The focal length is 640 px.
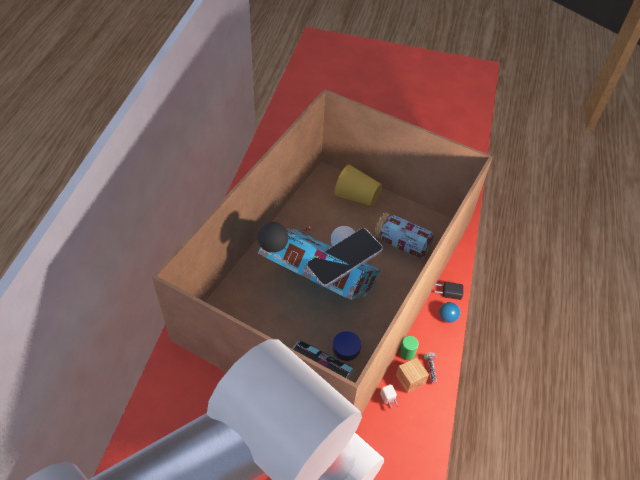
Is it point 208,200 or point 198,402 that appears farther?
point 208,200

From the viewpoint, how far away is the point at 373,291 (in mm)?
1359

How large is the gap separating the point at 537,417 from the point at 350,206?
36.41 inches

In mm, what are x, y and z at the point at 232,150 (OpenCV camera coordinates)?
(-291, -298, 2125)

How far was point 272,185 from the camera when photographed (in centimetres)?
138.3

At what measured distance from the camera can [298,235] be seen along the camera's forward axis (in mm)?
1317

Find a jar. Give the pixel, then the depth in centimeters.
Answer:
(404, 235), 138.4 centimeters

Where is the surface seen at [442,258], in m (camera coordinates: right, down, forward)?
(0.247, 0.037, 1.287)

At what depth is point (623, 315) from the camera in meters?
2.14

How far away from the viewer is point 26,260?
1.08m

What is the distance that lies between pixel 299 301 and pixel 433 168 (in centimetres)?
41.9

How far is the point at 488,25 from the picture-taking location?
10.368ft

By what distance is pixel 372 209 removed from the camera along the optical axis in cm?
150.2

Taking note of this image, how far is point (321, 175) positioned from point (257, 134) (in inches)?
8.59

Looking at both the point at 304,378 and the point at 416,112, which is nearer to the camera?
the point at 304,378

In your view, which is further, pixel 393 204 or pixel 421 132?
pixel 393 204

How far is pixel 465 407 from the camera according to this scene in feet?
6.27

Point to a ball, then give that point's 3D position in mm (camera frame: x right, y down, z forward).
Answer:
(272, 237), at (-89, -5, 1195)

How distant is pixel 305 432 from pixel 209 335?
0.59m
